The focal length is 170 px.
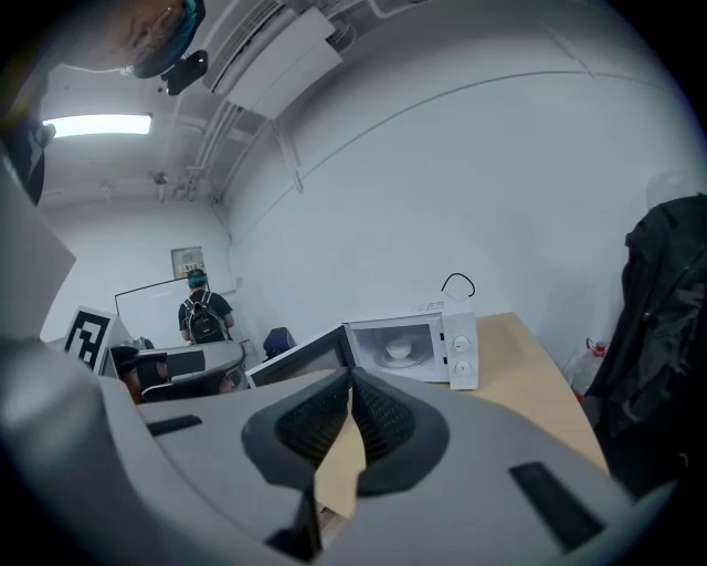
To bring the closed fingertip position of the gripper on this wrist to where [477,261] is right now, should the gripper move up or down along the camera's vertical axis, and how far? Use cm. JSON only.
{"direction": "up", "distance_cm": 17.4}

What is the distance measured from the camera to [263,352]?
2.135 m

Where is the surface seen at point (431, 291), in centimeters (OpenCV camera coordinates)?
(44.3, 3.7, 89.7)

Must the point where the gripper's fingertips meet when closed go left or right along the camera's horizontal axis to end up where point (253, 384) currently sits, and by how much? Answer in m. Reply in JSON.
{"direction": "left", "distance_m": 0.230}

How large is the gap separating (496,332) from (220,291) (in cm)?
287.6

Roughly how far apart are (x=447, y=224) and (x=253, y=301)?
2.255 meters

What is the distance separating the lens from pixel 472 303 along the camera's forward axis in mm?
789

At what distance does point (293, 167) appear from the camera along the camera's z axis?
126.1cm

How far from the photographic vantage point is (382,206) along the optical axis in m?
0.951

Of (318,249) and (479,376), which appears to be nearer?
(479,376)

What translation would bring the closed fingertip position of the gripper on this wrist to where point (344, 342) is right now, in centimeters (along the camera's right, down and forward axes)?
(-2.5, 14.7, 45.8)

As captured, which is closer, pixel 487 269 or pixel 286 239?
pixel 487 269

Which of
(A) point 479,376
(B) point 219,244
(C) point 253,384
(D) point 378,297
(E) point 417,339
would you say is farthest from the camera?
(B) point 219,244

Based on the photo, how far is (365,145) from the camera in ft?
3.027

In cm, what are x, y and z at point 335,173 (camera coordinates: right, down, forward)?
(-13.1, -81.1, 107.5)

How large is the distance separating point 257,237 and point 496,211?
2.100 metres

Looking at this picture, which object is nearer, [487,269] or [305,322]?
[487,269]

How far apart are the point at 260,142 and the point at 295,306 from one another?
6.300 ft

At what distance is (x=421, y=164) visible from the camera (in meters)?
0.784

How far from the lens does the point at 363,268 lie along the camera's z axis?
1.095 metres

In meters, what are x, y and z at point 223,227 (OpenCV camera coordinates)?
(-1.977, -0.880, 2.098)

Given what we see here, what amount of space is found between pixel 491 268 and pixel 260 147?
8.156 ft

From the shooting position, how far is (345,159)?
3.332 ft

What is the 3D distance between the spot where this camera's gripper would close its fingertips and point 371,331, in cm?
51.1

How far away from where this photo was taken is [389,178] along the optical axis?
2.938 ft

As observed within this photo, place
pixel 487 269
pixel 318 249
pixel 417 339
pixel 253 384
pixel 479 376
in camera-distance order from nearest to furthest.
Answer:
pixel 253 384, pixel 479 376, pixel 417 339, pixel 487 269, pixel 318 249

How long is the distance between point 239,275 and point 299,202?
155.8 cm
